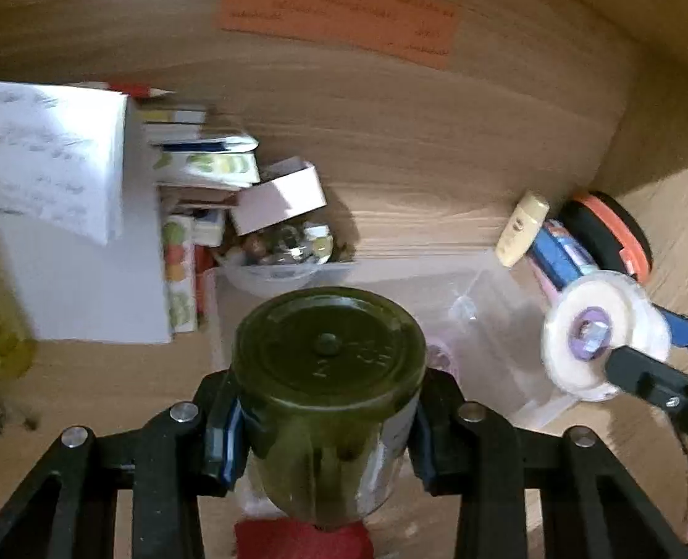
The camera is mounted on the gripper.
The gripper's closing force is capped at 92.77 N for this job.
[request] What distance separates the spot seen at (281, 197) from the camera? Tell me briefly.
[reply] About 28.3 cm.
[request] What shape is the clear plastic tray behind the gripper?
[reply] The clear plastic tray is rectangular.
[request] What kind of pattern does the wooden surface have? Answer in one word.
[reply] Grain
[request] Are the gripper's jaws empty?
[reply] No, they are holding a dark green container.
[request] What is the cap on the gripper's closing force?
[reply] The closing force is capped at 92.77 N.
